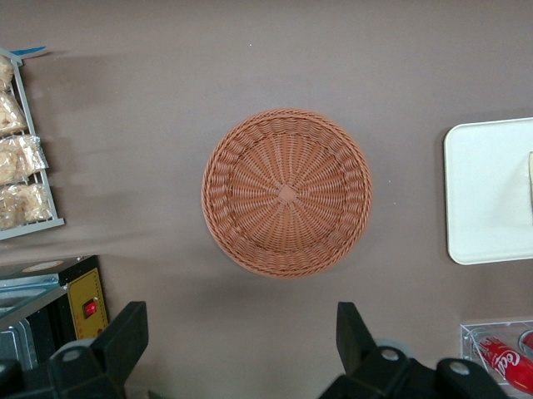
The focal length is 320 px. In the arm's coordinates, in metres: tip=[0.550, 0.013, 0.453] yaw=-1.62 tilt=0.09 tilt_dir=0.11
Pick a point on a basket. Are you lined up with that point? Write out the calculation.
Basket: at (287, 191)
Where the gripper would land: (264, 214)
Error right in the image: about 0.043 m
Error up in the image: about 0.043 m
Image right, in the arm's axes = (cos(yaw), sin(yaw)) = (cos(-1.62), sin(-1.62)) = (-0.049, -0.999)
Image up, in the arm's axes = (-sin(yaw), cos(yaw)) = (0.999, -0.049)
Move = error right * image right + error up * image up = 0.043 * (-0.049, -0.999) + 0.043 * (0.999, -0.049) = (0.041, -0.045) m
Goal = tip + move = (0.550, 0.013) + (0.041, -0.045) = (0.591, -0.032) m
Distance to move = sqrt(0.041^2 + (-0.045)^2) = 0.061 m
Lined up (within 0.02 m)? 0.061 >= 0.02, so no
